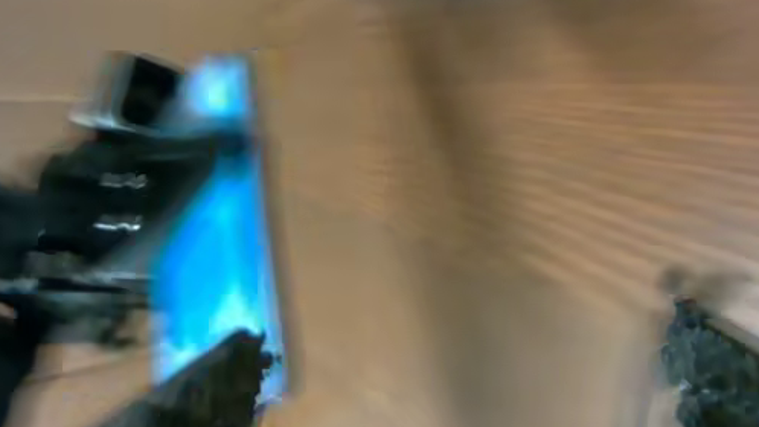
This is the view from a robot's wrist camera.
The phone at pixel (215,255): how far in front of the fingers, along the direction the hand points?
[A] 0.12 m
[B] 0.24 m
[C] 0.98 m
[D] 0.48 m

[A]

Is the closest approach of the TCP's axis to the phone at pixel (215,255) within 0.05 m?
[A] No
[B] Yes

[A]

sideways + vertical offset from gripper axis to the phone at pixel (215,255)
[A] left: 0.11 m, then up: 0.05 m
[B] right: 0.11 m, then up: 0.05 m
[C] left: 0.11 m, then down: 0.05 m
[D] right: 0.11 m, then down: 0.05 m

[C]

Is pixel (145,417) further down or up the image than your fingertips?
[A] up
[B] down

[B]

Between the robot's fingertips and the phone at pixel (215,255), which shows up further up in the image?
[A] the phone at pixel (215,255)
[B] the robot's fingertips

[A]

